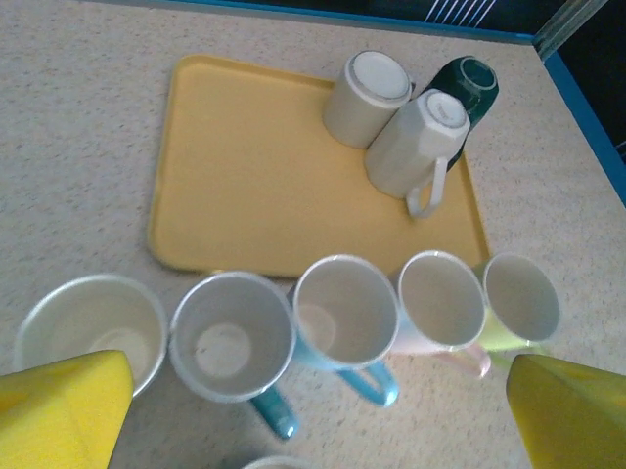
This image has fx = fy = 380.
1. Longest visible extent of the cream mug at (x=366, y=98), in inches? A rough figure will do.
4 inches
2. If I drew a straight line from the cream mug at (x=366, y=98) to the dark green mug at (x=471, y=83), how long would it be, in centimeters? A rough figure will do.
12 centimeters
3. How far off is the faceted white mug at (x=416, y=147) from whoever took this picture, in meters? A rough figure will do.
0.39 meters
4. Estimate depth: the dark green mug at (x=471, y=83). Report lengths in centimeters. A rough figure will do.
41 centimeters
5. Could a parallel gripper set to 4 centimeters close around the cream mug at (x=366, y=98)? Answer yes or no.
no
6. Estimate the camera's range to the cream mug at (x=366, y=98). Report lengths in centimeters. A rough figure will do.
40 centimeters
